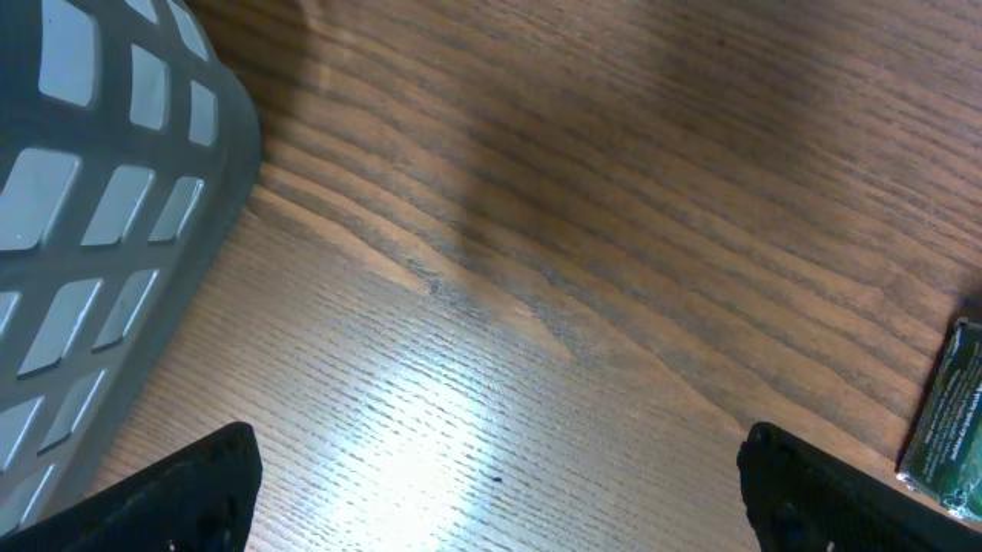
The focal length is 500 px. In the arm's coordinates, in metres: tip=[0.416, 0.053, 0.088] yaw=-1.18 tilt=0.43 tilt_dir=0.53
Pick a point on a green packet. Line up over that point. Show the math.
Green packet: at (939, 473)
Where the gripper would land: (508, 357)
Offset right in the image ≈ 0.150 m
Offset up in the image ≈ -0.034 m
Image right, in the arm's axes = (cos(yaw), sin(yaw)) = (cos(-1.18), sin(-1.18)) = (0.381, -0.925)
Image up, in the arm's axes = (-sin(yaw), cos(yaw)) = (0.925, 0.381)
Move = offset right * image right + offset up * image up = 0.150 * (0.381, -0.925) + (-0.034) * (0.925, 0.381) = (0.026, -0.152) m
New position = tip + move = (0.416, 0.053) + (0.026, -0.152) = (0.442, -0.099) m
Length of the move = sqrt(0.026^2 + (-0.152)^2) = 0.154 m
Already lined up (within 0.02 m)? 0.154 >= 0.02, so no
